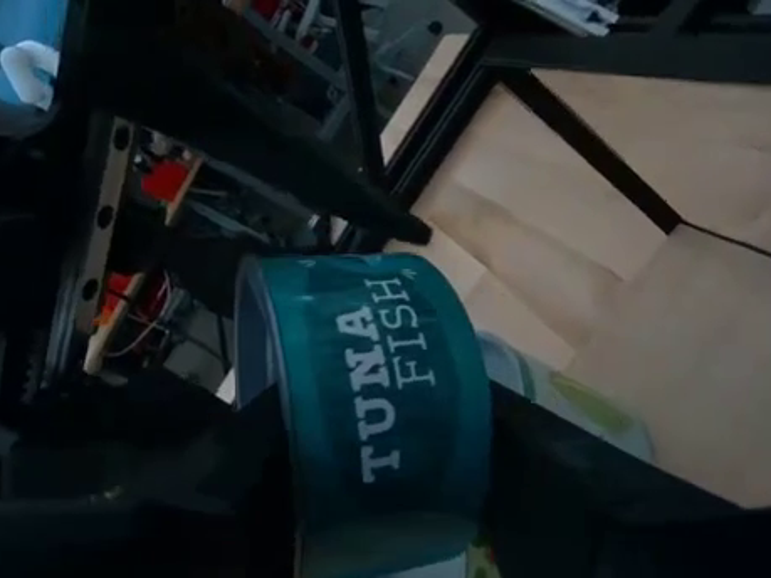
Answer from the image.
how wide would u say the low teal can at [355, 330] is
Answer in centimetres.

Approximately 3.2 cm

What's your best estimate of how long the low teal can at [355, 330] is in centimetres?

Approximately 5.4 cm

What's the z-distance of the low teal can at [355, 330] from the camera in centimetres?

Approximately 8.5 cm

